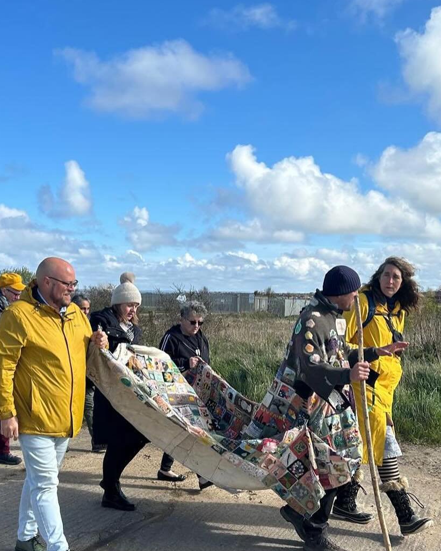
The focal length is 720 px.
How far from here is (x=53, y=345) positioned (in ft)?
14.8

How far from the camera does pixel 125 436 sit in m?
5.92

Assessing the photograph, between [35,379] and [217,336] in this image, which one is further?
[217,336]

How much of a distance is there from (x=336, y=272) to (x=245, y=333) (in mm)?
11986

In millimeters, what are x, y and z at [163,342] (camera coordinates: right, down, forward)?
(-544, 637, 6770)

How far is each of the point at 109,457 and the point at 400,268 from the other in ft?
9.27

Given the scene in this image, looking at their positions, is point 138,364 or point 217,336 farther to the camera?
point 217,336

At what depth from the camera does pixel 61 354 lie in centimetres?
455

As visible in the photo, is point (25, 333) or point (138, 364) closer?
point (25, 333)

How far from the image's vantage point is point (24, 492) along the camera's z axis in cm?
457

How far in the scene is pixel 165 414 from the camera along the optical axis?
5079 mm

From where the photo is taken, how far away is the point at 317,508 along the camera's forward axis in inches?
186

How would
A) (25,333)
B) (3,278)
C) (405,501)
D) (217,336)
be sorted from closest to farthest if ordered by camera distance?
(25,333) < (405,501) < (3,278) < (217,336)

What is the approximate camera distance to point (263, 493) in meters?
6.58

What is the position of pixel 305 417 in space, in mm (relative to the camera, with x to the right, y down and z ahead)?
(596, 992, 4987)

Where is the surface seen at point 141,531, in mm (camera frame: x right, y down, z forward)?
(-599, 1943, 5339)

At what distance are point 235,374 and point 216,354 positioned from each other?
2.42m

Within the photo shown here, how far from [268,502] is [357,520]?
2.99 feet

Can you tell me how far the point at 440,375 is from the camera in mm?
10716

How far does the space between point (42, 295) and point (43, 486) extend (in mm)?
1196

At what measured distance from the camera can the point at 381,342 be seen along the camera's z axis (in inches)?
211

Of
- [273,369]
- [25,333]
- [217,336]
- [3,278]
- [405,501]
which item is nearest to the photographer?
[25,333]

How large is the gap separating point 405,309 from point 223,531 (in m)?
2.22
